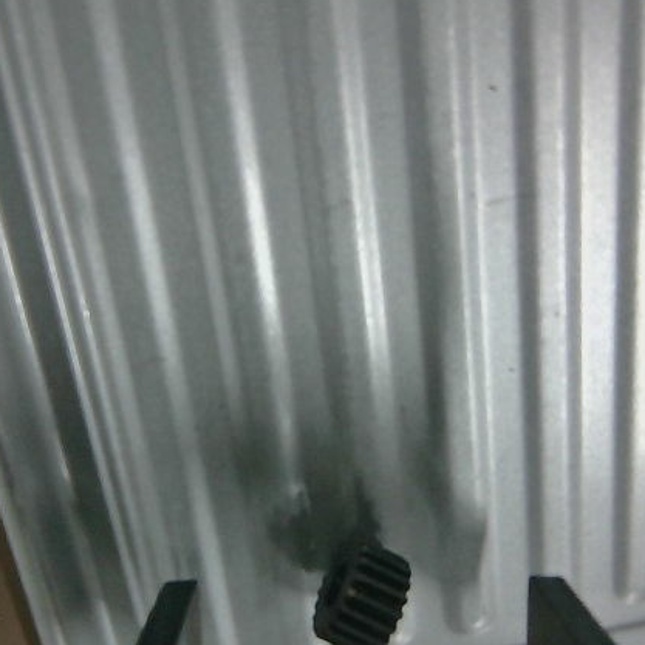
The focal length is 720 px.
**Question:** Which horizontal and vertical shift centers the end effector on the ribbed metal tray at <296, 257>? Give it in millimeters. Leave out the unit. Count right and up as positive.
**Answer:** [-14, 77]

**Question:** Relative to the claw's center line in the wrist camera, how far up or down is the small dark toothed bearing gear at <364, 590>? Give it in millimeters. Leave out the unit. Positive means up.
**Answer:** 8

